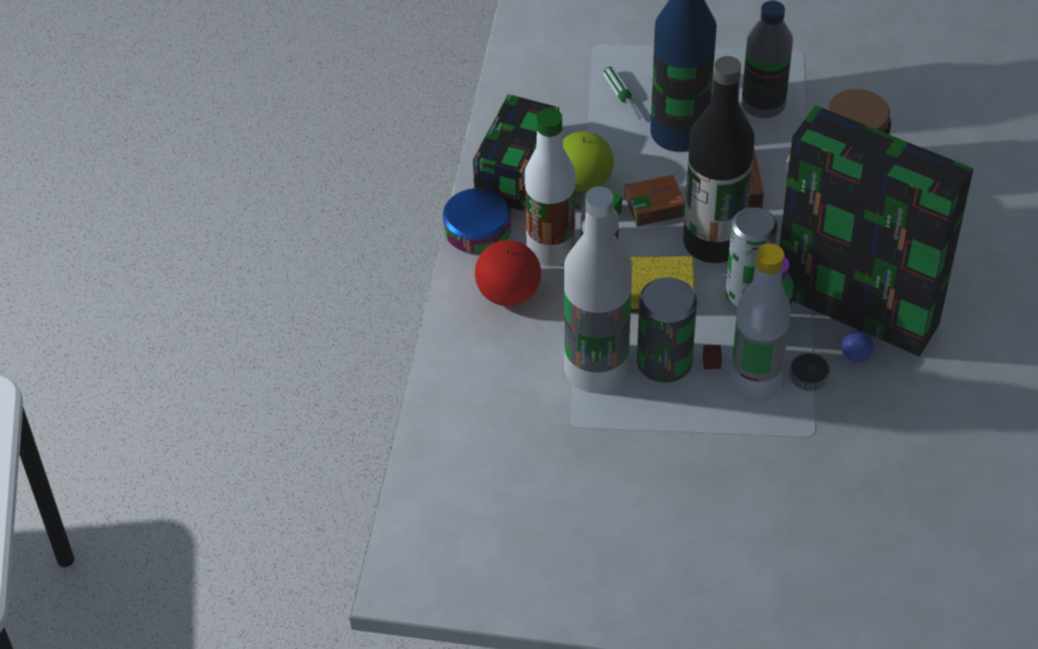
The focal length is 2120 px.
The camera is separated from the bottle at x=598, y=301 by 2.4 meters.
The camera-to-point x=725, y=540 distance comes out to 2.4 meters.
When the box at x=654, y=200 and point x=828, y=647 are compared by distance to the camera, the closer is point x=828, y=647.
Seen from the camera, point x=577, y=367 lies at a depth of 2.5 meters.
